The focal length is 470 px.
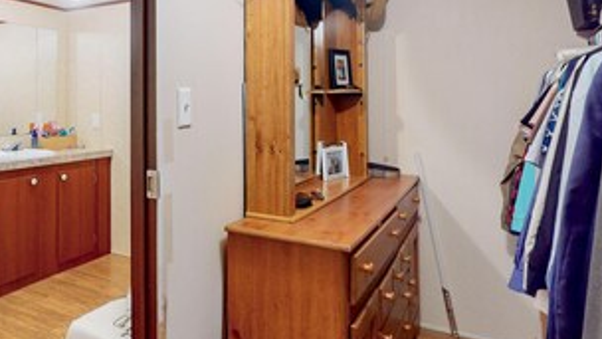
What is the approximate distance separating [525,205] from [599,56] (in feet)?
1.97

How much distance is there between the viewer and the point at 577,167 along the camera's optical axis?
3.80ft

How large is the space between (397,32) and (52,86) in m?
2.82

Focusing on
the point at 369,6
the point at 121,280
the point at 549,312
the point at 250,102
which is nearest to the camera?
the point at 549,312

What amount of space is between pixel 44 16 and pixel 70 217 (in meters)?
1.77

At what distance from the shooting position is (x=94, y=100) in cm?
382

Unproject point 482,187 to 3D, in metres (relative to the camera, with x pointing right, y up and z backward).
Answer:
(0.95, -0.07, -3.09)

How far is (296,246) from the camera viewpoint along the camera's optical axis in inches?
66.8

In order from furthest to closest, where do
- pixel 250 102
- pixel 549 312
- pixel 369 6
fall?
pixel 369 6 > pixel 250 102 > pixel 549 312

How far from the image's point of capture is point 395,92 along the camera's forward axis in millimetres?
3156

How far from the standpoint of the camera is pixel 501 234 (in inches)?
121

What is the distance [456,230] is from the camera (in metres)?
3.17

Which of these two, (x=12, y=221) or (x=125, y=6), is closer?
(x=12, y=221)

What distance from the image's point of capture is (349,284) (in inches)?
65.7

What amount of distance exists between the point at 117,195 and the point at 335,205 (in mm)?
2419

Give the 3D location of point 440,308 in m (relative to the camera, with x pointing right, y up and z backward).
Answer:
(0.74, -0.78, -3.25)

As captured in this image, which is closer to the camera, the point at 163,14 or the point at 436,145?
the point at 163,14

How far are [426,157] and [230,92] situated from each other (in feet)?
5.59

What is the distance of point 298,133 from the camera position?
7.76 feet

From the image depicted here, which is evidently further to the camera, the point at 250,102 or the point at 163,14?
the point at 250,102

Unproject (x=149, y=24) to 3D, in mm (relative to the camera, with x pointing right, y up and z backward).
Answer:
(-448, 428, -1302)

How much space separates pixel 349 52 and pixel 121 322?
191 cm

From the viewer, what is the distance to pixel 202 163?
1.60m
